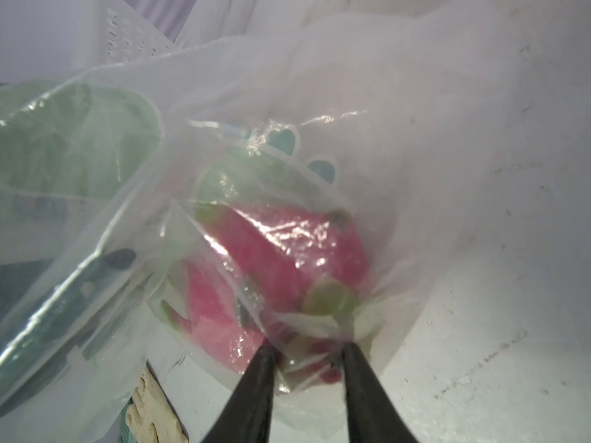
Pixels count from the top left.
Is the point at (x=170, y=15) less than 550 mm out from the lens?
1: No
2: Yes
2: Yes

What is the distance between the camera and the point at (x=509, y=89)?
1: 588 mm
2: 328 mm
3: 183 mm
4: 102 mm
4: 102 mm

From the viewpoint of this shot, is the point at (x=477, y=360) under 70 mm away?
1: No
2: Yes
1: No

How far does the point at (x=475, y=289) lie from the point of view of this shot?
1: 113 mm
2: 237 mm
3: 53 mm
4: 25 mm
1: 113 mm

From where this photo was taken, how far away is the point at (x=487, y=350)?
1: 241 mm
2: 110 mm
2: 110 mm

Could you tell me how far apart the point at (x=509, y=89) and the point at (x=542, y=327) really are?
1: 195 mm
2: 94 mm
2: 94 mm

